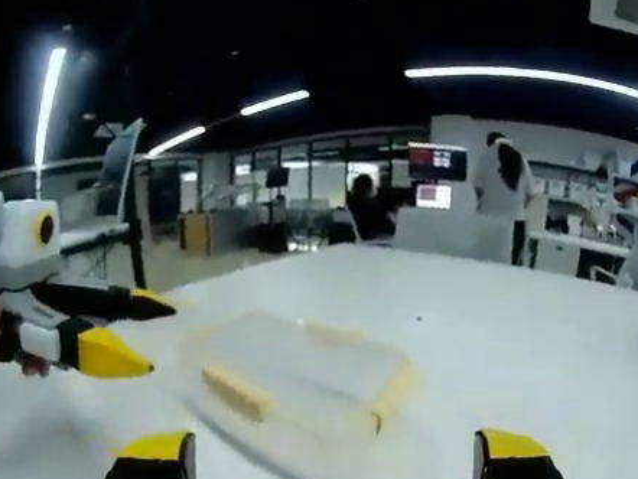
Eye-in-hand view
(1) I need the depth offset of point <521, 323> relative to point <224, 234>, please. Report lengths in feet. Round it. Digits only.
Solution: -16
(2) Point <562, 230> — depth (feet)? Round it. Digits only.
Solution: 13
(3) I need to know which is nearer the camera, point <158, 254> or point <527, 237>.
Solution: point <527, 237>
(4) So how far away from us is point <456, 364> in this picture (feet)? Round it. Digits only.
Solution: 1
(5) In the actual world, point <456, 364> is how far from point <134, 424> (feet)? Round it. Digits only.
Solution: 1
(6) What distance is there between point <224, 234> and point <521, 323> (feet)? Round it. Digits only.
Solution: 17
